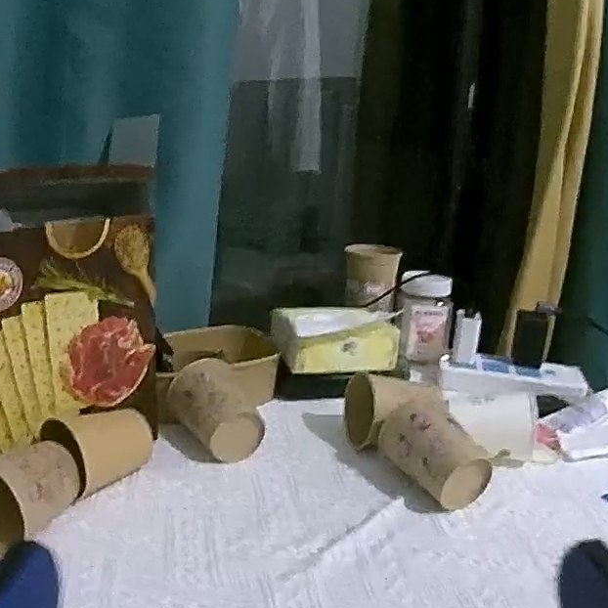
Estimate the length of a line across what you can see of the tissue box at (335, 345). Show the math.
Real size ~ 7.2 cm
Endpoints: (335, 309), (335, 372)
Apparent size = 372 - 309 = 63 px
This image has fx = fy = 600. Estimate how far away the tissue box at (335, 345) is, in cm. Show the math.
Distance = focal length * real size / apparent size = 600 * 7.2 / 63 = 68.6 cm
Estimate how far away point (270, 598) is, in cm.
38.6
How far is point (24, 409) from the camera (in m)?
0.471
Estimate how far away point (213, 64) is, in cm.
55.1
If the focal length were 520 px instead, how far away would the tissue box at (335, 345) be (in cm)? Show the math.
Distance = focal length * real size / apparent size = 520 * 7.2 / 63 = 59.4 cm
